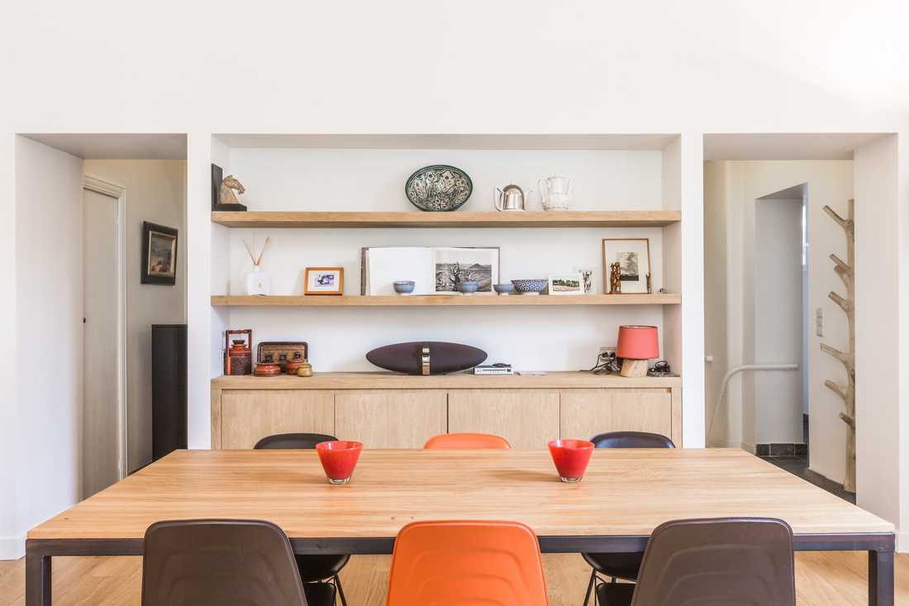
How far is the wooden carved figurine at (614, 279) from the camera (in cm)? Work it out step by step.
Edges: (615, 261), (615, 294)
Actual size: about 20.3 cm
Apparent size = 294 - 261 = 33 px
Focal length: about 640 px
Distance from the camera = focal length * actual size / apparent size = 640 * 20.3 / 33 = 393.7 cm
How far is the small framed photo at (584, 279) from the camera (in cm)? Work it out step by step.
Edges: (584, 268), (584, 293)
Actual size: about 15.6 cm
Apparent size = 293 - 268 = 25 px
Distance from the camera = focal length * actual size / apparent size = 640 * 15.6 / 25 = 399.4 cm
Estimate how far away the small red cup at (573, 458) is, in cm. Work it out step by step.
Edges: (548, 448), (594, 448)
Actual size: about 14.5 cm
Apparent size = 594 - 548 = 46 px
Distance from the camera = focal length * actual size / apparent size = 640 * 14.5 / 46 = 201.7 cm
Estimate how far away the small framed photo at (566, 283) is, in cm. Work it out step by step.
Edges: (547, 284), (584, 283)
Actual size: about 22.0 cm
Apparent size = sqrt((584 - 547)^2 + (284 - 283)^2) = 37 px
Distance from the camera = focal length * actual size / apparent size = 640 * 22.0 / 37 = 380.5 cm
